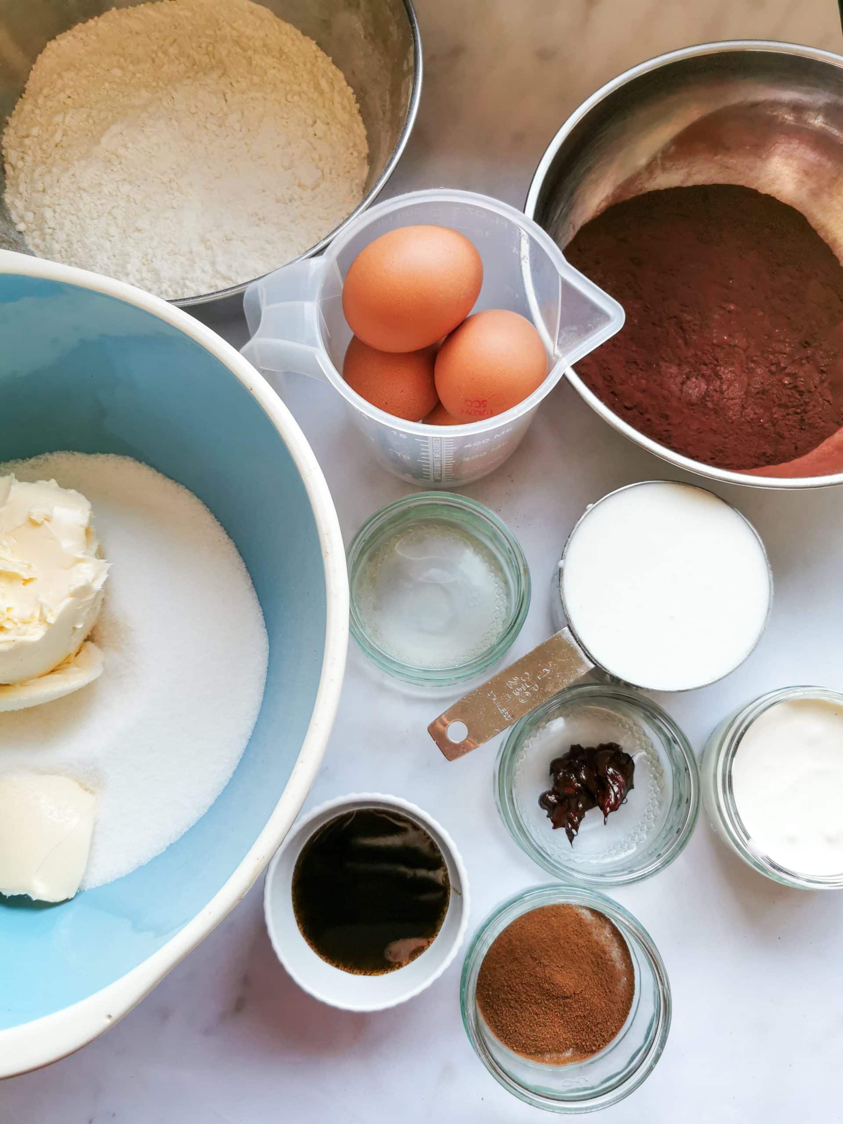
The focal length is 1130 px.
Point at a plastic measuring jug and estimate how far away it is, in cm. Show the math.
Pixel: (509, 283)
Edges: (243, 351), (621, 307)
Size in the image = √((621 - 243)² + (351 - 307)²) = 381 px
Real size ≈ 14.3 cm
Distance from the camera = focal length × real size / size in the image = 1130 × 14.3 / 381 = 42.4 cm
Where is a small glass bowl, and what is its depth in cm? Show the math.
Pixel: (608, 1061)
Edges: (534, 888), (604, 1106)
Size in the image = √((604 - 534)² + (1106 - 888)²) = 229 px
Real size ≈ 9.0 cm
Distance from the camera = focal length × real size / size in the image = 1130 × 9.0 / 229 = 44.4 cm
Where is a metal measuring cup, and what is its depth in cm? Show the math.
Pixel: (552, 662)
Edges: (437, 743), (754, 527)
Size in the image = √((754 - 437)² + (743 - 527)²) = 384 px
Real size ≈ 14.8 cm
Distance from the camera = focal length × real size / size in the image = 1130 × 14.8 / 384 = 43.6 cm
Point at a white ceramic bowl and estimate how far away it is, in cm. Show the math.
Pixel: (330, 974)
Edges: (337, 799), (380, 1008)
Size in the image = √((380 - 337)² + (1008 - 799)²) = 213 px
Real size ≈ 8.3 cm
Distance from the camera = focal length × real size / size in the image = 1130 × 8.3 / 213 = 44.0 cm
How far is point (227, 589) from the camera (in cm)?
41.3
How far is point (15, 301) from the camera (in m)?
0.368
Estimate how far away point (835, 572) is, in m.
0.477
